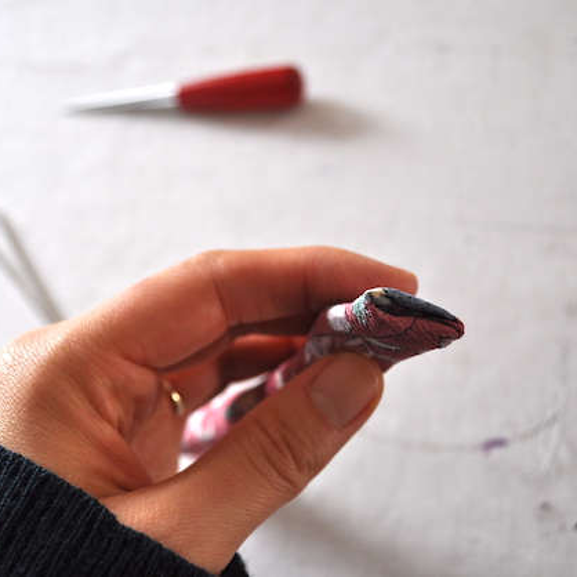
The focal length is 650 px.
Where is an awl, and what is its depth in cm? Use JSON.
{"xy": [206, 94], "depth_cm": 31.5}
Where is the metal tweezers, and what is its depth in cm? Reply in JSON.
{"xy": [11, 258], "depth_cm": 31.1}
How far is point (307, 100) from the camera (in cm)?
30.9
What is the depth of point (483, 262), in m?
0.26
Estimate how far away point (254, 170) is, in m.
0.30
